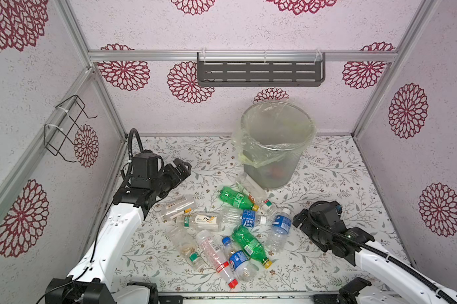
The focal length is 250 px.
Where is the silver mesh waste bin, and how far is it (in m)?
(274, 143), 0.812 m
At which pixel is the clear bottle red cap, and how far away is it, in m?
(211, 246), 0.827 m
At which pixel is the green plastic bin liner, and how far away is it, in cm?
(259, 141), 82.0 cm
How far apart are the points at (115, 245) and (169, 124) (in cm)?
83.4
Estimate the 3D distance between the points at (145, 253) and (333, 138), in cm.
99.3
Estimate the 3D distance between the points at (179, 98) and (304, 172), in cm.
65.5
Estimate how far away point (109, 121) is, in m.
1.165
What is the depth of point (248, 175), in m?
1.012
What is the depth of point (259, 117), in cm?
96.7
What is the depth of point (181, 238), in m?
0.899
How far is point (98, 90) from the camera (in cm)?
104.0
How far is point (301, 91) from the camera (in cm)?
110.3
